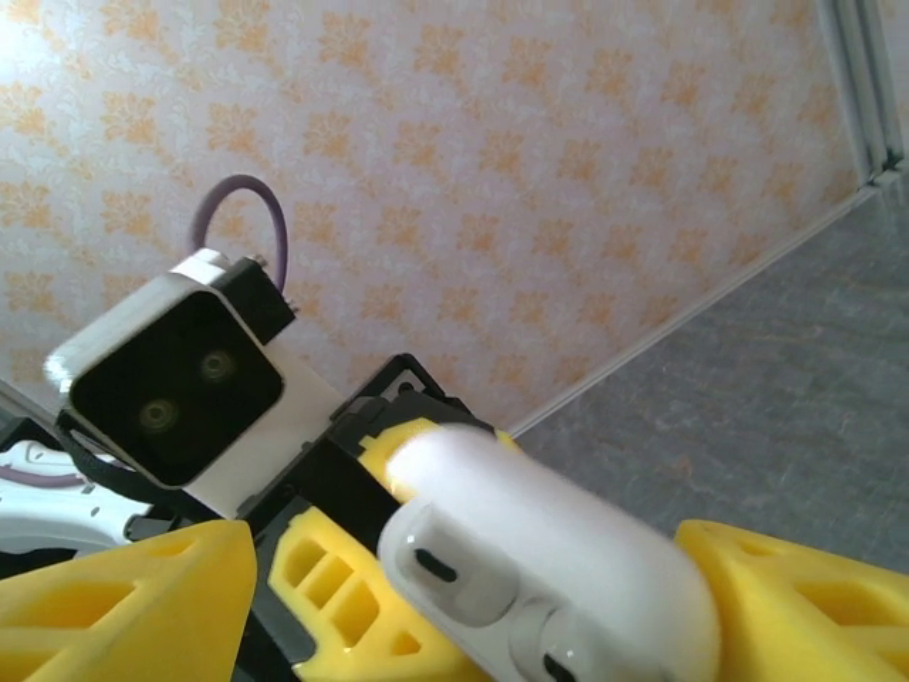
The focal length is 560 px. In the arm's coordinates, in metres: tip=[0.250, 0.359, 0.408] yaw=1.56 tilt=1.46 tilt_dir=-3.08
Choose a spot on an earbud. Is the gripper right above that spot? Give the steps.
Earbud: at (465, 578)
Going straight down, the gripper lands at: (462, 545)
Offset right in the image ≈ -0.002 m
Offset up in the image ≈ -0.004 m
Image right, in the arm's axes = (cos(yaw), sin(yaw)) = (cos(1.56), sin(1.56)) = (0.011, 1.000)
Image up, in the arm's axes = (-sin(yaw), cos(yaw)) = (-1.000, 0.011)
Move = offset right * image right + offset up * image up = -0.002 * (0.011, 1.000) + (-0.004) * (-1.000, 0.011) = (0.004, -0.002) m
Target = tip + move = (0.250, 0.359) + (0.004, -0.002) = (0.254, 0.357) m
Distance to move = sqrt(0.004^2 + (-0.002)^2) = 0.004 m
Lined up (within 0.02 m)? 0.004 < 0.02, so yes
